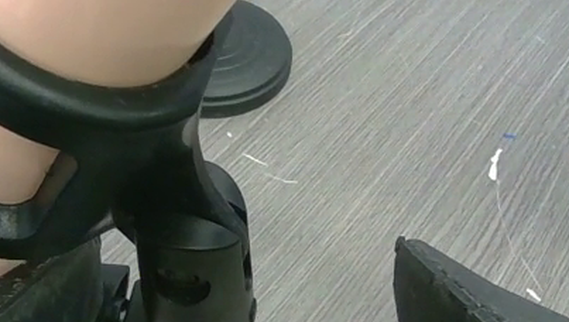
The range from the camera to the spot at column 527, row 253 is 34.1cm.
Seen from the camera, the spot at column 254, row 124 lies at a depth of 38.4cm.
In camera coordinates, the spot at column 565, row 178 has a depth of 38.0cm.
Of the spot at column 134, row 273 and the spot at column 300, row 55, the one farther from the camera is the spot at column 300, row 55.
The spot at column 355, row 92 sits 41.2cm from the camera.
